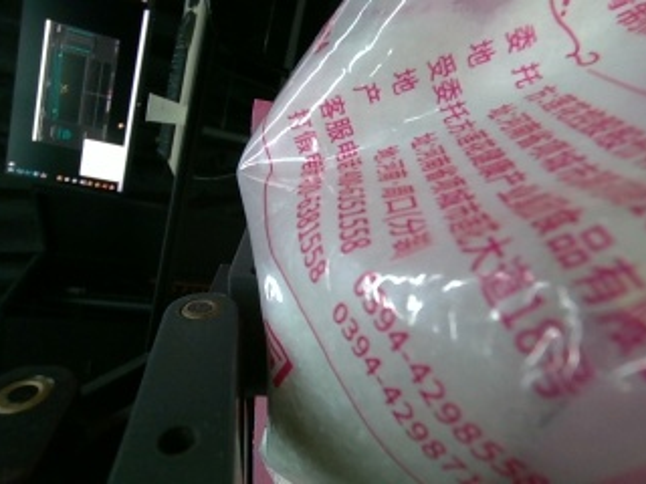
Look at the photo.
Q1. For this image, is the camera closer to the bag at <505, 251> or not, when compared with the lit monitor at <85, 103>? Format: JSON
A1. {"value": true}

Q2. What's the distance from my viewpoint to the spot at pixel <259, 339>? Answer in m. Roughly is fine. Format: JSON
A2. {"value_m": 0.09}

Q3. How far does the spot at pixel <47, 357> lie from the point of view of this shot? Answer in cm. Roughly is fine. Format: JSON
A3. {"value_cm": 187}

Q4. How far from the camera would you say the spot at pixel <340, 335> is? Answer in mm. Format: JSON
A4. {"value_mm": 72}

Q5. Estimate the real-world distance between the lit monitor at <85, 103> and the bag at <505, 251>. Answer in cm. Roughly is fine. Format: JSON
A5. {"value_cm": 218}

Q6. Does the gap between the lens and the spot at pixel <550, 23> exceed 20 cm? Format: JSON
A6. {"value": false}

